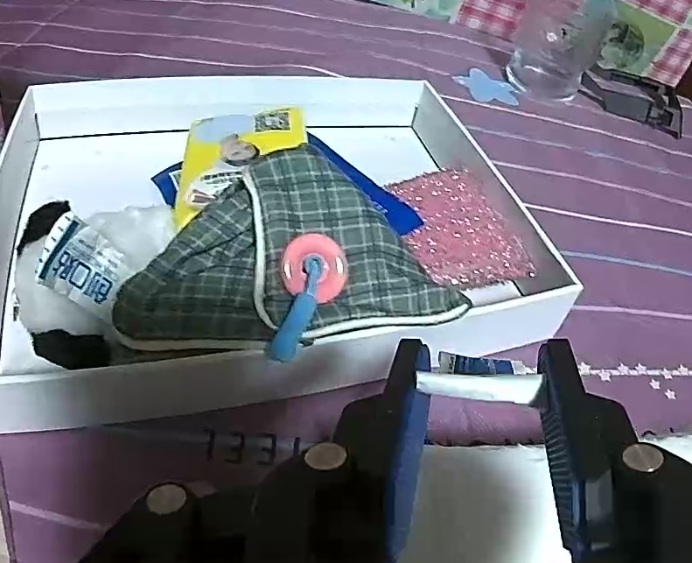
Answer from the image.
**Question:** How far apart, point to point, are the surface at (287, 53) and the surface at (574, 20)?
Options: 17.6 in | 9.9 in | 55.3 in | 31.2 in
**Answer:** 9.9 in

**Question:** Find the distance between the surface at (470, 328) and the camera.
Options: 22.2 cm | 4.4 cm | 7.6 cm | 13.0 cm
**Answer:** 22.2 cm

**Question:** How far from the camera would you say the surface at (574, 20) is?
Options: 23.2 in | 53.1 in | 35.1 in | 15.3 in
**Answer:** 15.3 in

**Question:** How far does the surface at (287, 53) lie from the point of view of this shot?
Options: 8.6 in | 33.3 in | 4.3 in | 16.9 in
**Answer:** 16.9 in

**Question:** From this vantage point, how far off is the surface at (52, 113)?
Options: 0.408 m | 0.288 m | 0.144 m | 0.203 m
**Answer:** 0.288 m

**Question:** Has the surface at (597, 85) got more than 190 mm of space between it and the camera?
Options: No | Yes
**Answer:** Yes

